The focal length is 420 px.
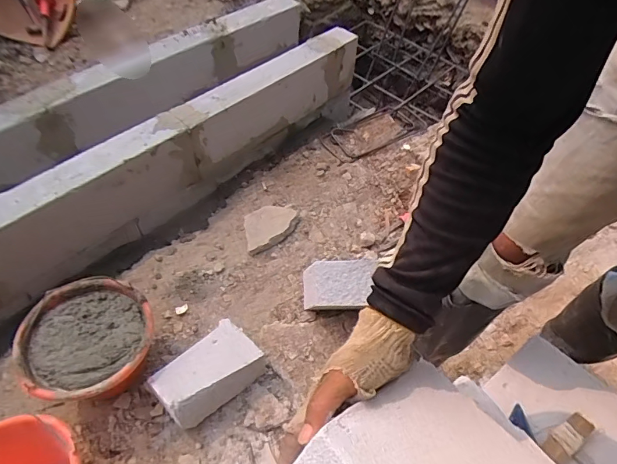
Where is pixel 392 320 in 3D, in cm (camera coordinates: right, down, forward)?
(7.9, 8.3, 39.3)

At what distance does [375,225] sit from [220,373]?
626 mm

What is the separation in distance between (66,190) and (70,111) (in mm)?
327

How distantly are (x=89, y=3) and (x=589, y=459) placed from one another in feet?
7.145

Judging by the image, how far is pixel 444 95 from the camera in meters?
2.533

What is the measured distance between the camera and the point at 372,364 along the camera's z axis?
14.39 inches

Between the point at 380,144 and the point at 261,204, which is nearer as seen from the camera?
the point at 261,204

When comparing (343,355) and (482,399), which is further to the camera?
(482,399)

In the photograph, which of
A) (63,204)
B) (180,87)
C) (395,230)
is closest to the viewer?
(63,204)

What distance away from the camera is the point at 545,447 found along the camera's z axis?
0.585 meters

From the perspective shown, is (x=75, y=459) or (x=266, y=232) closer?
(x=75, y=459)

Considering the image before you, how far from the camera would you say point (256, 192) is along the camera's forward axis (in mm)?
1274

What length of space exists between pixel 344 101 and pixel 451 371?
1.089 m

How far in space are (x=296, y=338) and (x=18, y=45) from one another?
160.3 centimetres

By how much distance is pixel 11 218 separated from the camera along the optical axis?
0.928 m

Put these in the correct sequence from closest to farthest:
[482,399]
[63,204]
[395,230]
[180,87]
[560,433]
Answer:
[482,399] < [560,433] < [63,204] < [395,230] < [180,87]

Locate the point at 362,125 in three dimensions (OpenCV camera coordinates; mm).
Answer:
(194, -382, 1512)

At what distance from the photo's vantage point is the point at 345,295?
0.904 metres

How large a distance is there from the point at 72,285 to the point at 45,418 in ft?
0.830

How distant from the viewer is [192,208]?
52.16 inches

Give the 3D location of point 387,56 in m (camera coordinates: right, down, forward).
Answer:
(0.466, -1.030, 2.465)

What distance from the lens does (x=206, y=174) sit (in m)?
1.286

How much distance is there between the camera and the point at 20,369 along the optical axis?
2.521ft
